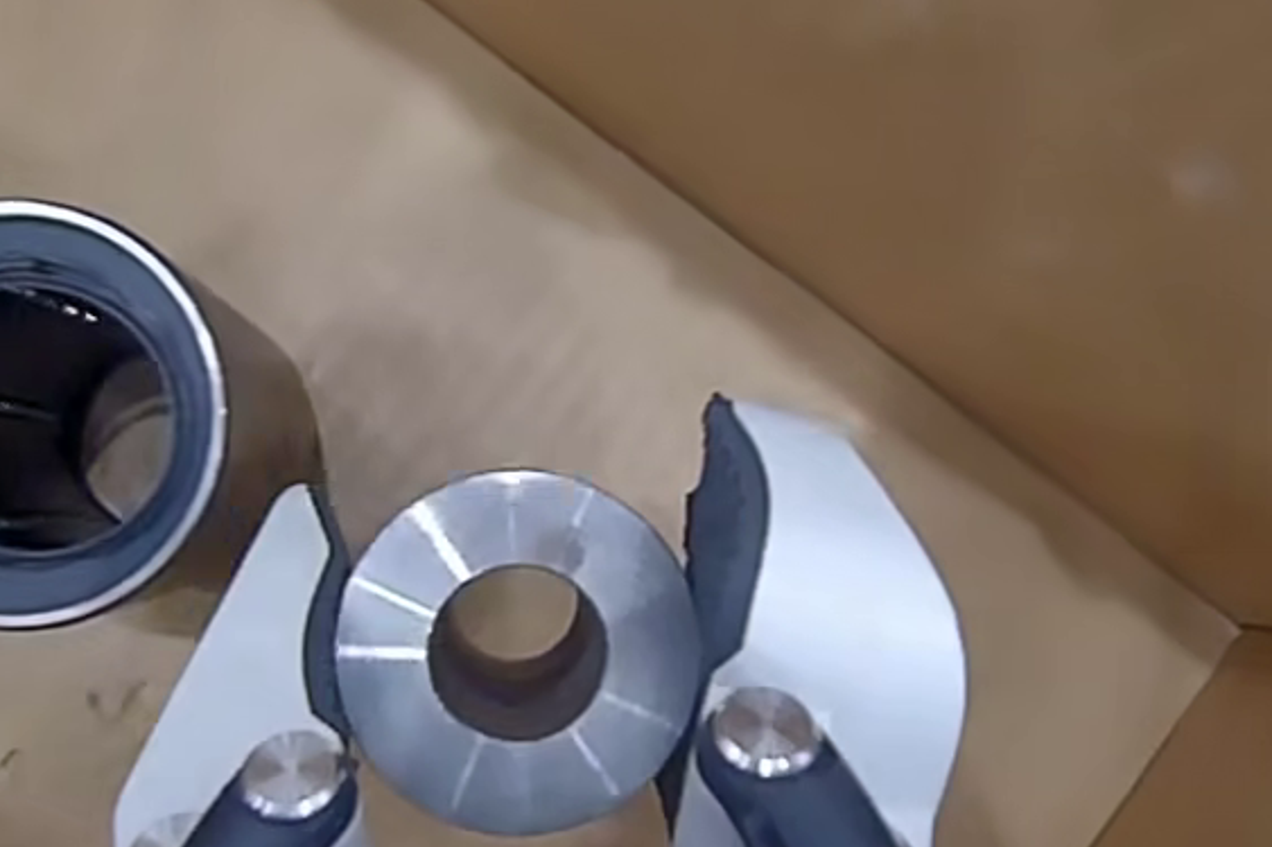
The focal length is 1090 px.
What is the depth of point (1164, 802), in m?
0.189
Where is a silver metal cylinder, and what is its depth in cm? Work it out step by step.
Pixel: (486, 728)
Endpoints: (482, 476), (552, 830)
Size in the image = sqrt((552 - 482)^2 + (830 - 476)^2) = 361 px
Actual size: about 3.5 cm
Distance = focal length * actual size / size in the image = 1090 * 3.5 / 361 = 10.6 cm
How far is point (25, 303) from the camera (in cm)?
13.4
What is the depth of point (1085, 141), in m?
0.111
